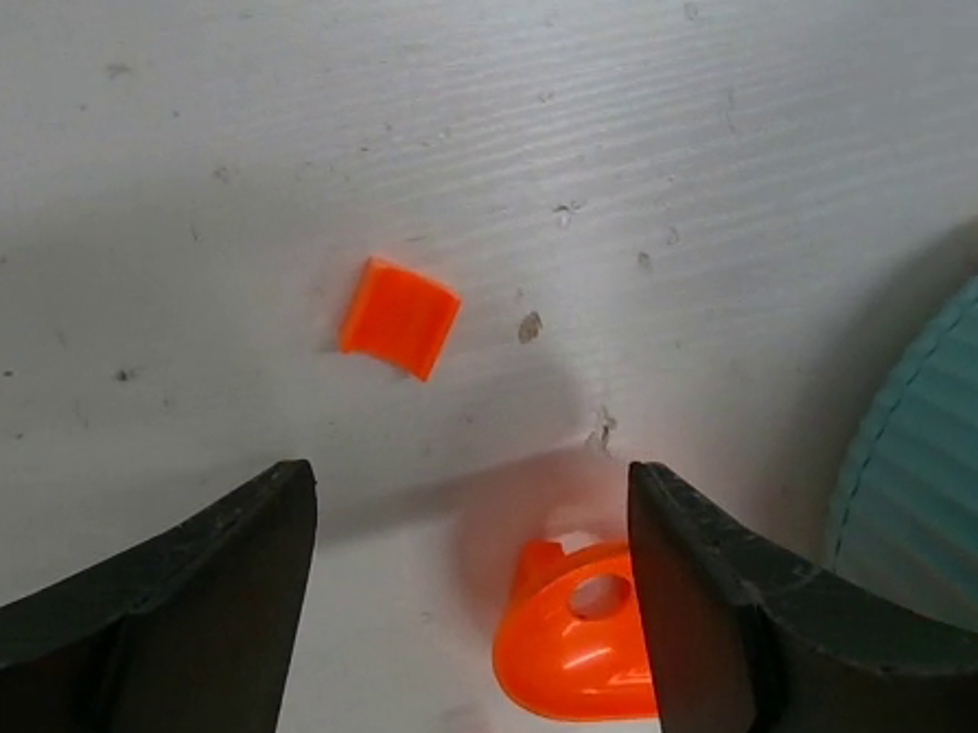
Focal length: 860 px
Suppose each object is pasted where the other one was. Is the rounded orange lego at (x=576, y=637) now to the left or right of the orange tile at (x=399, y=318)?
left
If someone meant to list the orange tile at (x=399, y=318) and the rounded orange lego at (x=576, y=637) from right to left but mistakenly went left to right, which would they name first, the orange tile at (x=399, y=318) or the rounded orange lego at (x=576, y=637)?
the orange tile
